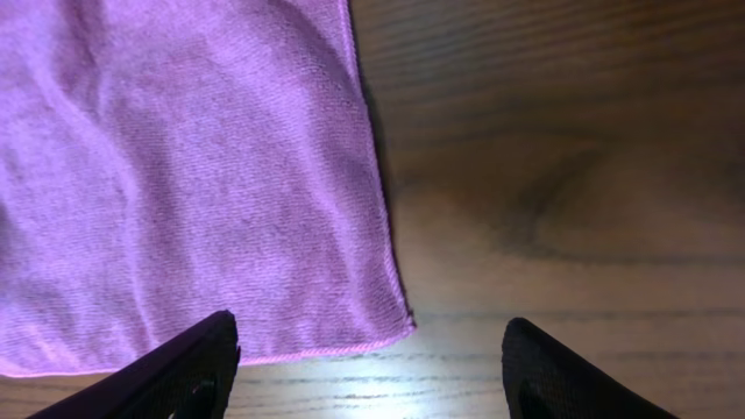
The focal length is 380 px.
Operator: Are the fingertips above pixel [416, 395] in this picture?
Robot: Yes.
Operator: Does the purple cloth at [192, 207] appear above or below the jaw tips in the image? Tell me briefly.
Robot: The purple cloth at [192, 207] appears above the jaw tips in the image.
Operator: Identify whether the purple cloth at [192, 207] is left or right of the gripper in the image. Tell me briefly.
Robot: I'm going with left.
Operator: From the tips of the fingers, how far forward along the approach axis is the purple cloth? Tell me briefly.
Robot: I'd say 0.101 metres.
